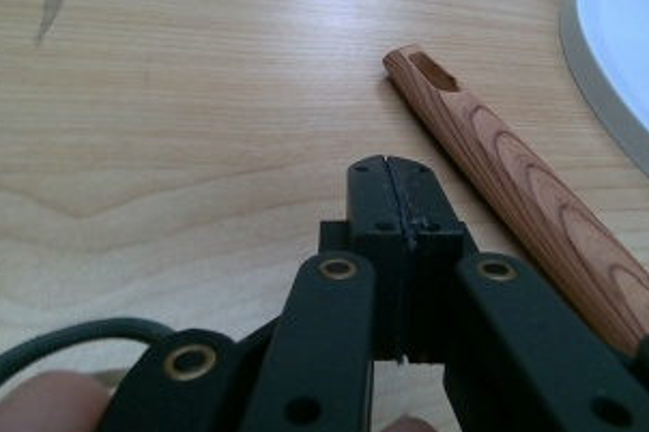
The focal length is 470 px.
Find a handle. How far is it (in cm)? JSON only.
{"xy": [518, 190], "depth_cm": 13.6}
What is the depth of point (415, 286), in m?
0.083
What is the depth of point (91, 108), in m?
0.144
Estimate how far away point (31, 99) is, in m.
0.142
